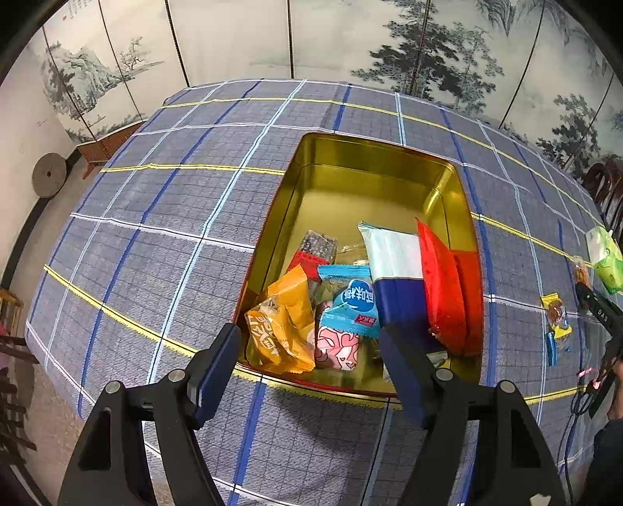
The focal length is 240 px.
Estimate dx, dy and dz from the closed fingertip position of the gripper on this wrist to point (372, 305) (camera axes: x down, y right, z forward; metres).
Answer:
(-0.008, 0.041, 0.023)

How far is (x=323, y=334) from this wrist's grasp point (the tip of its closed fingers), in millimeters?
35

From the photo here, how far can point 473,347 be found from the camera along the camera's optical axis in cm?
13.9

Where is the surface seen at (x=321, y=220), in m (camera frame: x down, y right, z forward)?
(-0.044, 0.011, 0.238)

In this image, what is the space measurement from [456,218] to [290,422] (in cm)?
24.1

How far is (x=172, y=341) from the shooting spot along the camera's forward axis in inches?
7.15

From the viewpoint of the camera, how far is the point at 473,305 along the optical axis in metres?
0.15

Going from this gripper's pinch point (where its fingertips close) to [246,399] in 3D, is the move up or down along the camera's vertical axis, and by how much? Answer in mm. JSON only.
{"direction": "down", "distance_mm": 71}

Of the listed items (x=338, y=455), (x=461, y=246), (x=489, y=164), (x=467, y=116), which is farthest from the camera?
(x=467, y=116)

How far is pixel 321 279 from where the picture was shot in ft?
0.55

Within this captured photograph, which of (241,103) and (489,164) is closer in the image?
(489,164)

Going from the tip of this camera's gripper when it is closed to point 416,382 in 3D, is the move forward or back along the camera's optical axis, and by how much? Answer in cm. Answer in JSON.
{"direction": "back", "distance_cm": 6.1}

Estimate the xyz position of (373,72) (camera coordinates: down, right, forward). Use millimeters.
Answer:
(-736, 243, 680)

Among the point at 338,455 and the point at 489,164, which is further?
the point at 489,164

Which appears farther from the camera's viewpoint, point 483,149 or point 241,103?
point 241,103

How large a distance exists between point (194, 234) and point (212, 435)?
0.20 meters

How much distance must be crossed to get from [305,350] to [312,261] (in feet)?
0.22

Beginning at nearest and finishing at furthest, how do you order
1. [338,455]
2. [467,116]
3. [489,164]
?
[338,455]
[489,164]
[467,116]

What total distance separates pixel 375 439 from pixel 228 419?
11.7 cm

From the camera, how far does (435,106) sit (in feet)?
1.26

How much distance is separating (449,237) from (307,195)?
161 mm

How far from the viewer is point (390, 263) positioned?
175 mm

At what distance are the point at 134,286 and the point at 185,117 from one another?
1.166 feet

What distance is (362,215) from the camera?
241 mm

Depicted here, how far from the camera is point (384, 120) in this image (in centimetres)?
33.4

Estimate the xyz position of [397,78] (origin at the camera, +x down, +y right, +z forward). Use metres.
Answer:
(-0.713, 0.333, 0.668)

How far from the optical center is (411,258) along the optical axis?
0.589ft
